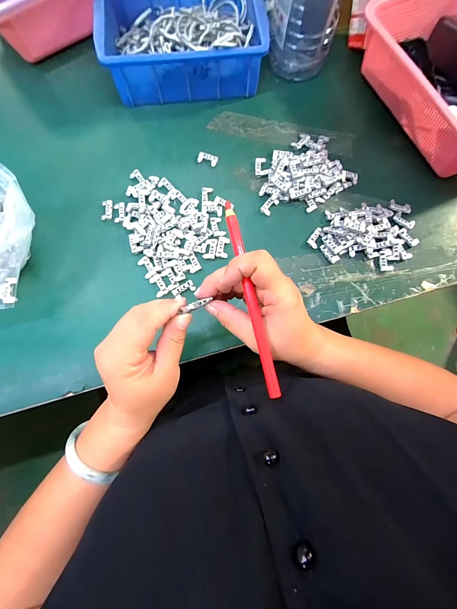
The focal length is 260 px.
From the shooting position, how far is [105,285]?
1.156ft

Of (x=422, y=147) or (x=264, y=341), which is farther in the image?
(x=422, y=147)

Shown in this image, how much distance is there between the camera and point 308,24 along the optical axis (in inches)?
15.52

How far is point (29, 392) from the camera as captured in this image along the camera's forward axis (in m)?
0.31

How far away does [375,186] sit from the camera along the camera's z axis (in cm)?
39.4

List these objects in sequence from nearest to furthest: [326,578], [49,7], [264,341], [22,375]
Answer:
1. [326,578]
2. [264,341]
3. [22,375]
4. [49,7]

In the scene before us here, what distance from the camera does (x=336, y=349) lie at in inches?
9.69

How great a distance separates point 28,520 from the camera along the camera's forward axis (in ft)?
0.70

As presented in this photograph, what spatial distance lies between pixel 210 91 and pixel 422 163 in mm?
355

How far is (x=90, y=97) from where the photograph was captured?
42.7 centimetres

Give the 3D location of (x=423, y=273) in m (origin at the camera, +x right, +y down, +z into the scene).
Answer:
(0.274, -0.043, 0.362)

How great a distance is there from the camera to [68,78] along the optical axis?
17.33 inches

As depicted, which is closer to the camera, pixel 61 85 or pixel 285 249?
pixel 285 249

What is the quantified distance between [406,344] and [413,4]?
104.7 centimetres

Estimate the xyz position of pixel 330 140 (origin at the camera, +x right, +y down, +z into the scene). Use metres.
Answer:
(0.163, -0.263, 0.413)

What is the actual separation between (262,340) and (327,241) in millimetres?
224

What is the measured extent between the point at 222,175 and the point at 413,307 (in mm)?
1042

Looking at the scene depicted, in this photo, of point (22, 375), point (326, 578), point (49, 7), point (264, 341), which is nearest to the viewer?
point (326, 578)

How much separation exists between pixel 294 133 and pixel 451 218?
273mm

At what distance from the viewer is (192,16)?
37.8cm

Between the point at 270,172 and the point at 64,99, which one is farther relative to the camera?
the point at 64,99

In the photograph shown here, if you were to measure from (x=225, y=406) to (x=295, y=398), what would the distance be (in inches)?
2.30

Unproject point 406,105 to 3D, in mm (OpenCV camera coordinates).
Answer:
(264, -295, 382)
